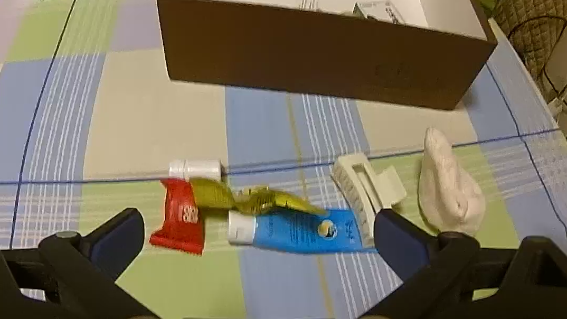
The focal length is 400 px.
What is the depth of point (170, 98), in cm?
42.4
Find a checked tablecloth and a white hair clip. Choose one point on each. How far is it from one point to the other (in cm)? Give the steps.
Checked tablecloth: pixel (68, 89), depth ≈ 41.9 cm
White hair clip: pixel (367, 187), depth ≈ 35.6 cm
Gap across the image ≈ 33.7 cm
Depth gap = 41.9 − 35.6 = 6.3 cm
Total distance = √(gap across the image² + depth gap²) = √(33.7² + 6.3²) = 34.3 cm
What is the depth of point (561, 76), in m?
0.85
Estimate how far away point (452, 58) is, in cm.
36.9
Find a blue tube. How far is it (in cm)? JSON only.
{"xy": [296, 232], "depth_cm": 33.5}
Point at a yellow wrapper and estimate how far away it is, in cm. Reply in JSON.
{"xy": [253, 199], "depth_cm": 31.2}
